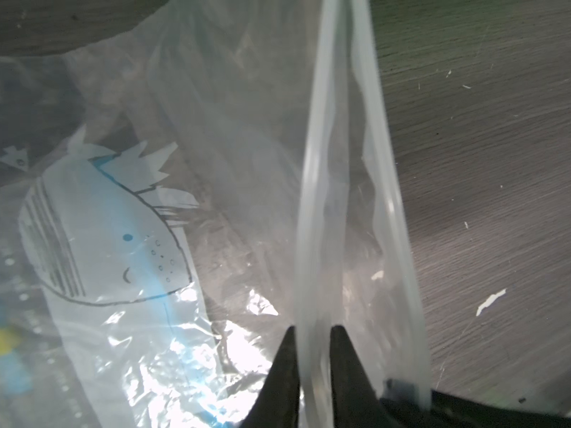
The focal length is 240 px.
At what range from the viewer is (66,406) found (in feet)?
0.481

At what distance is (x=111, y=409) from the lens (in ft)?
0.491

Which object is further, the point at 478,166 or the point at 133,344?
the point at 478,166

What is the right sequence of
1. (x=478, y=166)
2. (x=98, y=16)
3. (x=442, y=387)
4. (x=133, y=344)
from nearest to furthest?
1. (x=98, y=16)
2. (x=133, y=344)
3. (x=478, y=166)
4. (x=442, y=387)

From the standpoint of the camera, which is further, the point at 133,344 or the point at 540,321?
the point at 540,321

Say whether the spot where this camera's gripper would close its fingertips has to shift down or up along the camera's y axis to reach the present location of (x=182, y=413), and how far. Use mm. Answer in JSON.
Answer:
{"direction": "down", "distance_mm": 66}

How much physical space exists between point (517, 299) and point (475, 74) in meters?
0.181

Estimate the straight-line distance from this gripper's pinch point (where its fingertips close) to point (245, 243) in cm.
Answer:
7.2

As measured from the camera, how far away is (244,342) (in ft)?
0.522

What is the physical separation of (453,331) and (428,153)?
138 mm

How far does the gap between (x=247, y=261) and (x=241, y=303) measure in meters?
0.025

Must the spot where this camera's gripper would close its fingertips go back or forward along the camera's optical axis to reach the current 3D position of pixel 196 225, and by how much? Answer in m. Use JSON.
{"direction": "forward", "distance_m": 0.049}

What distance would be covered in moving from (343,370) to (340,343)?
0.036ft

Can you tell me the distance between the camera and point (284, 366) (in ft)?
0.243

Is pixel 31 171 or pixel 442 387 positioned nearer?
pixel 31 171

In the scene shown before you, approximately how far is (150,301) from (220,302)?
1.47 inches

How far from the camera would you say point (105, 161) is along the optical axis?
0.133 meters

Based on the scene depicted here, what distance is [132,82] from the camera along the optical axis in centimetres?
13.0

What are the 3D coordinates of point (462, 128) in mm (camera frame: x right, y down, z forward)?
(131, -59, 161)

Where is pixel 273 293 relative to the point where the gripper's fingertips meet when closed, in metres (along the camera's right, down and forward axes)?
(-0.017, 0.000, 0.062)

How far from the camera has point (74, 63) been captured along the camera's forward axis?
0.126 m

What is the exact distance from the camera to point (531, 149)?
17.1 cm

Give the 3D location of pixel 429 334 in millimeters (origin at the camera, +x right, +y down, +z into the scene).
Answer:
(116, 90, 183)

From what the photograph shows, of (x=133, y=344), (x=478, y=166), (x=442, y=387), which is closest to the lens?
(x=133, y=344)

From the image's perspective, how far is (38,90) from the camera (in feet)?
0.412

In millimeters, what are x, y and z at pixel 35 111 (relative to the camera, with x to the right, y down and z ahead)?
(-118, -46, 126)
